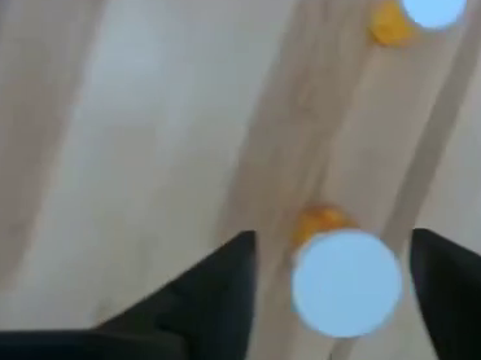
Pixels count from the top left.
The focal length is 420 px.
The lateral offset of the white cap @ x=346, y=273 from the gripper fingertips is 0.5 inches to the right.
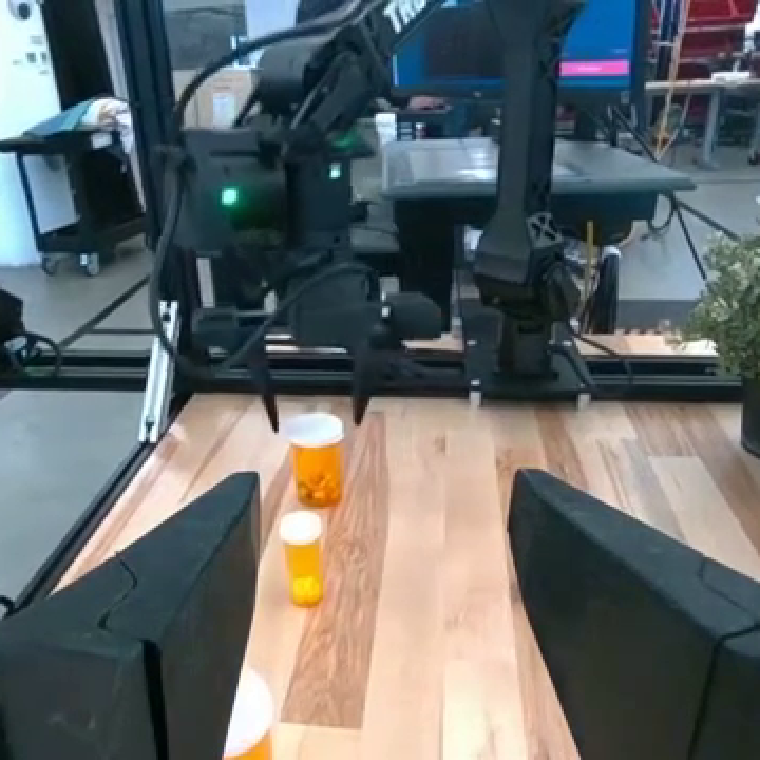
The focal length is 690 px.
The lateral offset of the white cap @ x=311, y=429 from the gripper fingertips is 0.8 inches to the left.
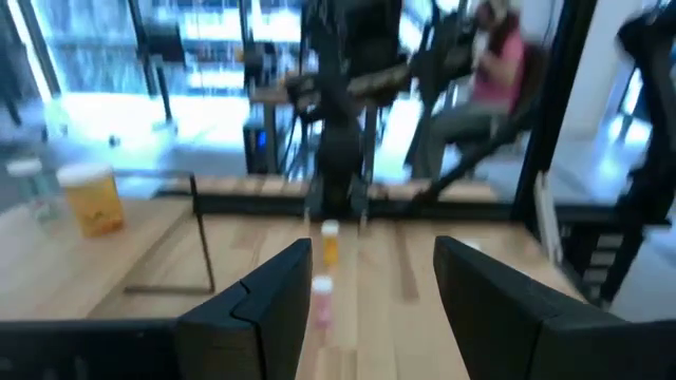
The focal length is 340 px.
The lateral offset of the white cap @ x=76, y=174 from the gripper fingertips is 10.2 inches to the left.
